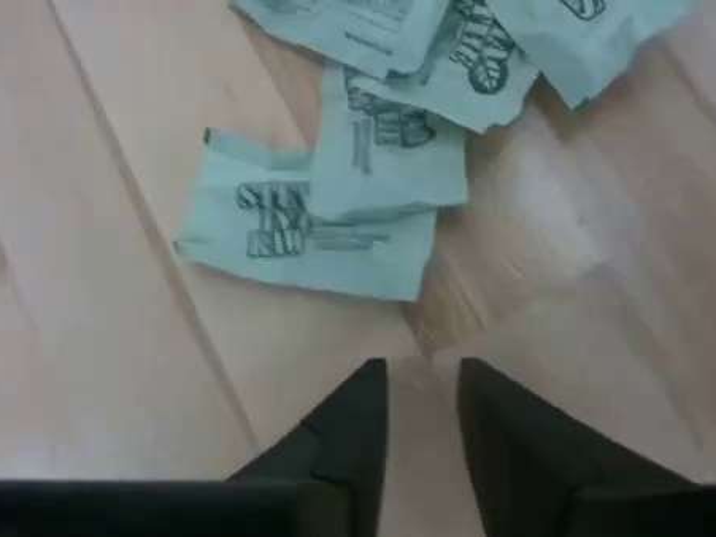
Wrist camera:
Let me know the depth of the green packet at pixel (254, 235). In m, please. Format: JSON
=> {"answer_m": 0.12}
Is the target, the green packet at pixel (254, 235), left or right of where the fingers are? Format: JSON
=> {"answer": "left"}
